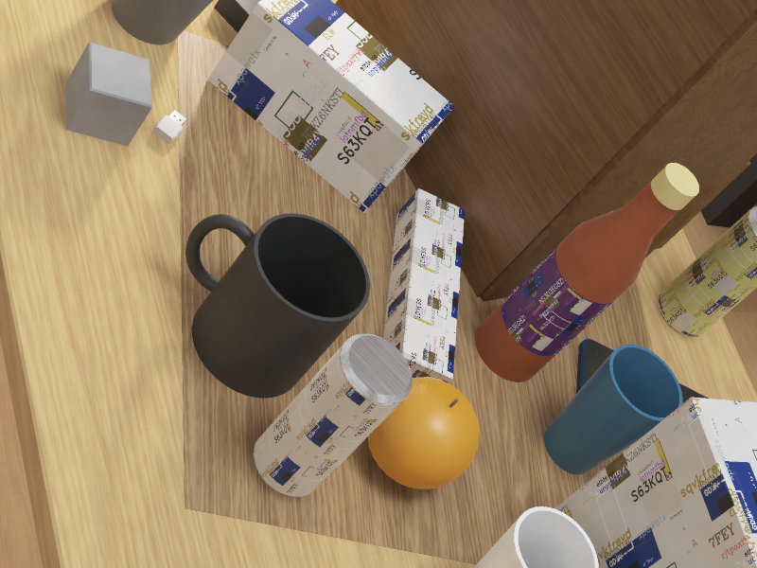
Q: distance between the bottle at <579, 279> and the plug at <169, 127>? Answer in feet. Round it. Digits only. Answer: 1
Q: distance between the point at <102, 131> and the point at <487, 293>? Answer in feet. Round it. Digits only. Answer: 1
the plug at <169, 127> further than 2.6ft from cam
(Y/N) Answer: Y.
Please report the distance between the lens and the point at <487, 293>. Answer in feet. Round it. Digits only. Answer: 4
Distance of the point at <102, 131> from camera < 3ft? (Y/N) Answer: N.
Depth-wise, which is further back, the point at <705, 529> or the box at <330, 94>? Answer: box at <330, 94>
